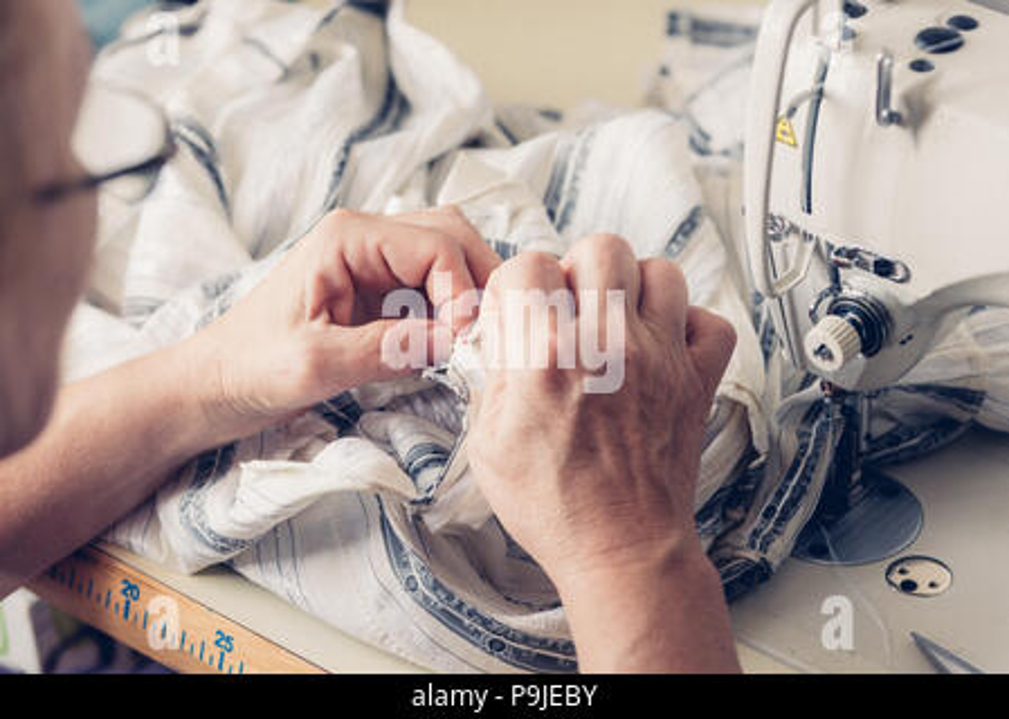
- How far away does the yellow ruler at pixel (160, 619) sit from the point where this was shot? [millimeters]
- ~669 mm
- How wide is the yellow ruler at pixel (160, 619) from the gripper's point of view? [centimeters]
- ~3 cm
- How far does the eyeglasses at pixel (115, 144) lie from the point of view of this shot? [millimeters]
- ~616 mm
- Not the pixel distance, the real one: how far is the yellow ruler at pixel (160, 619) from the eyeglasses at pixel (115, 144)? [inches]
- ~8 in
